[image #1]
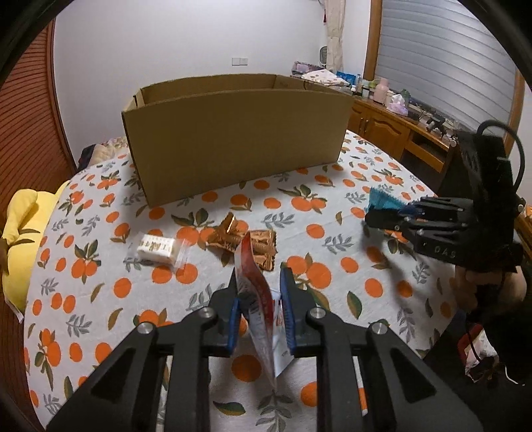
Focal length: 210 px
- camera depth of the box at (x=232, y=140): 0.21 metres
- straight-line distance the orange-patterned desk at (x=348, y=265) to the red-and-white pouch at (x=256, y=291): 0.13 metres
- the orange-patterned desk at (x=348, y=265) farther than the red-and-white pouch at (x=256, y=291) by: 0.09 metres
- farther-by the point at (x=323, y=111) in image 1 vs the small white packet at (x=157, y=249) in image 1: 0.08 metres
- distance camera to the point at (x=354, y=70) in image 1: 1.51 metres
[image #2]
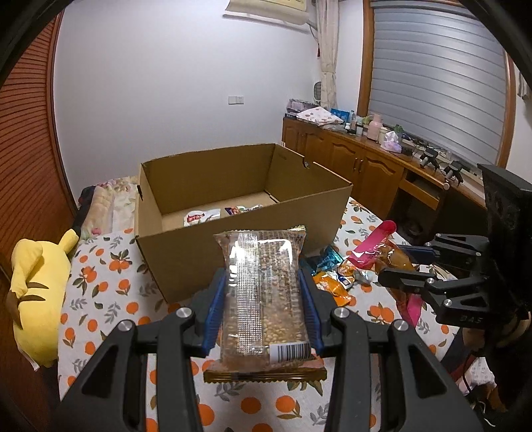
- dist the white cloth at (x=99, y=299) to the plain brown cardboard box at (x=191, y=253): 0.19 metres
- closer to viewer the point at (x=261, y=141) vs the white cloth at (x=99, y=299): the white cloth at (x=99, y=299)
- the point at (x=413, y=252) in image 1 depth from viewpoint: 0.20 metres
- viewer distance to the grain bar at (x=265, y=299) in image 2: 0.10 metres
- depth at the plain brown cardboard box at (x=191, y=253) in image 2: 0.21 metres
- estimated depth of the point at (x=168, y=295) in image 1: 0.15 metres
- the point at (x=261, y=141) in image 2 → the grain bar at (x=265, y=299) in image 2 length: 2.36 metres
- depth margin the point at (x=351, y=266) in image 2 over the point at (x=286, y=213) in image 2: 0.05 metres
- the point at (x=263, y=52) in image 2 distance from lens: 1.62 metres
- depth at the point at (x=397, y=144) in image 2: 1.24 metres
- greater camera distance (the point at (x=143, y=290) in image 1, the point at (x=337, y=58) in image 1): the point at (x=337, y=58) in image 1
